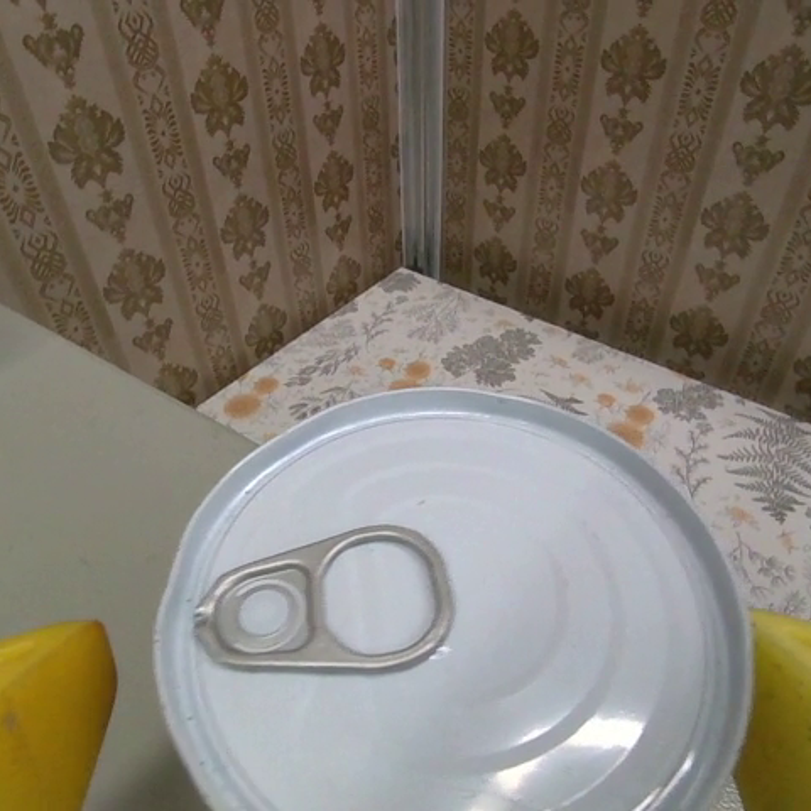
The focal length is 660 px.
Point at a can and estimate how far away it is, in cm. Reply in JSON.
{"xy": [585, 683], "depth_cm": 8.0}
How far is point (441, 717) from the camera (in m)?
0.078
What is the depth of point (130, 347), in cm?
65.6
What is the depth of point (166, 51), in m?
0.563
